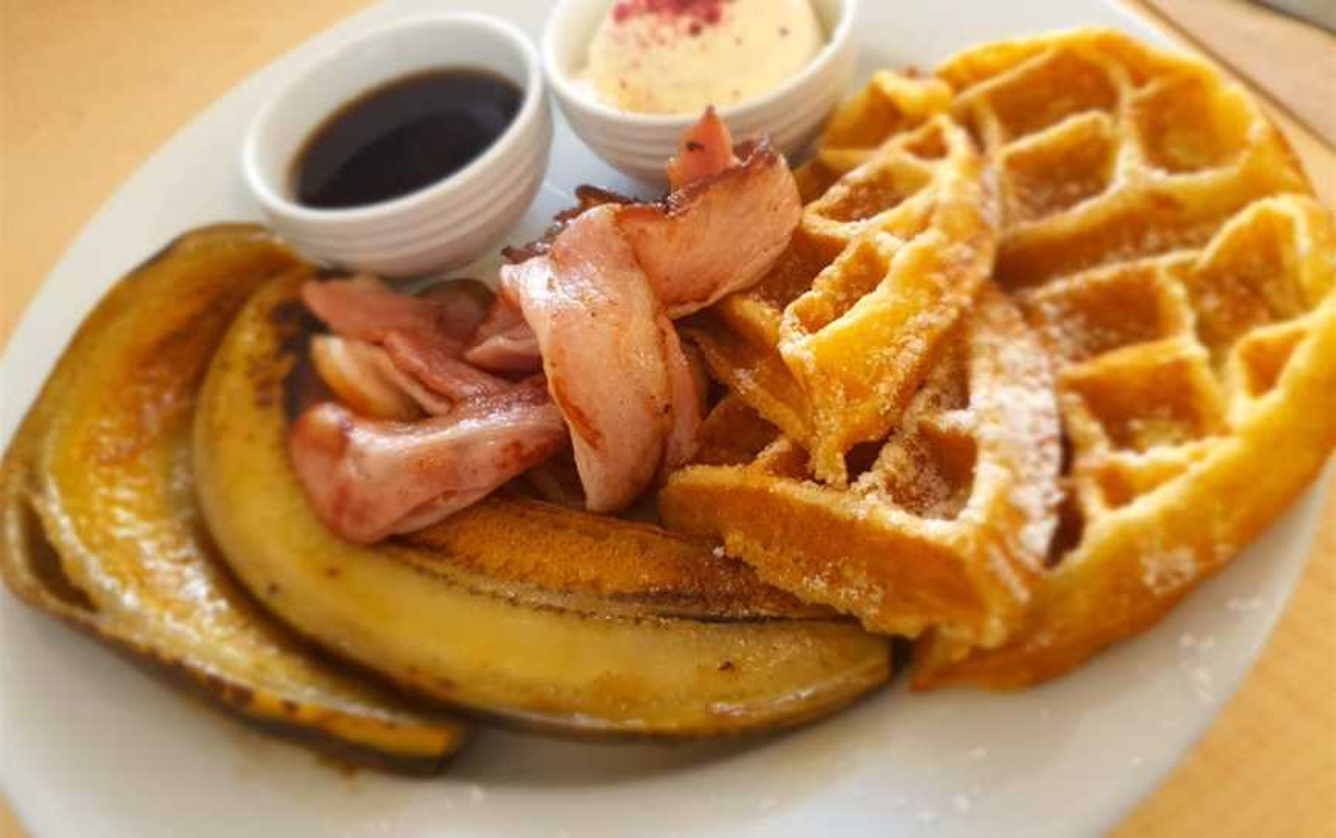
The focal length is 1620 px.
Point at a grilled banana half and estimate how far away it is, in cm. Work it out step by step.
Pixel: (509, 585)
Endpoints: (194, 449), (831, 708)
Span in the image = √((831 - 194)² + (708 - 449)²) = 688 px
Actual span ≈ 13.8 cm
Distance from the camera = focal length · actual span / span in the image = 1620 · 13.8 / 688 = 32.5 cm
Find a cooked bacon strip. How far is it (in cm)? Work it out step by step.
Pixel: (600, 354)
Endpoints: (572, 221), (628, 503)
Span in the image = √((628 - 572)² + (503 - 221)²) = 288 px
Actual span ≈ 5.9 cm
Distance from the camera = focal length · actual span / span in the image = 1620 · 5.9 / 288 = 33.2 cm
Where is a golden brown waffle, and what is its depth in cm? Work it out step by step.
Pixel: (900, 495)
Endpoints: (668, 523), (1058, 452)
Span in the image = √((1058 - 668)² + (523 - 452)²) = 396 px
Actual span ≈ 7.6 cm
Distance from the camera = focal length · actual span / span in the image = 1620 · 7.6 / 396 = 31.1 cm
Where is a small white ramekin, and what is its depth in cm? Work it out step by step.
Pixel: (430, 207)
Endpoints: (263, 211), (545, 90)
Span in the image = √((545 - 263)² + (211 - 90)²) = 307 px
Actual span ≈ 7.6 cm
Distance from the camera = focal length · actual span / span in the image = 1620 · 7.6 / 307 = 40.1 cm
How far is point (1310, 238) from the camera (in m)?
0.310
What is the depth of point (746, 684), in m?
0.310
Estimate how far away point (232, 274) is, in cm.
39.5
